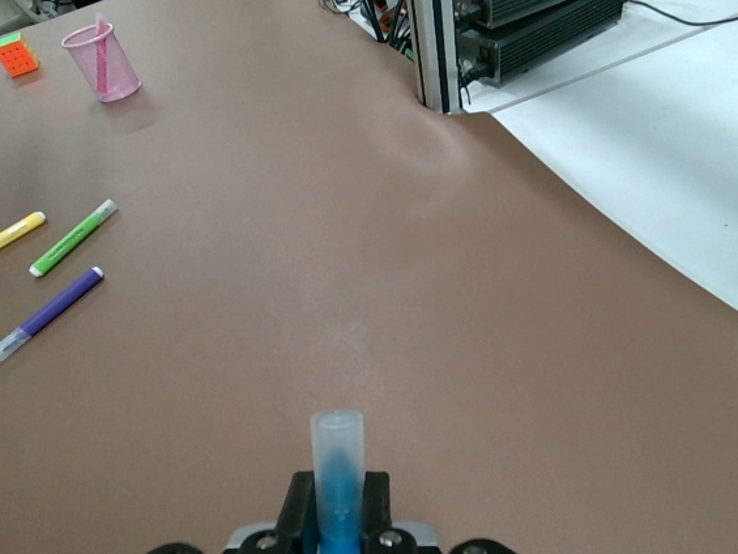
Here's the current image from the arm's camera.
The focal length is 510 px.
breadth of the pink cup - 76 mm
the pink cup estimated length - 131 mm
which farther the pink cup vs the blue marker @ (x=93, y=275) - the pink cup
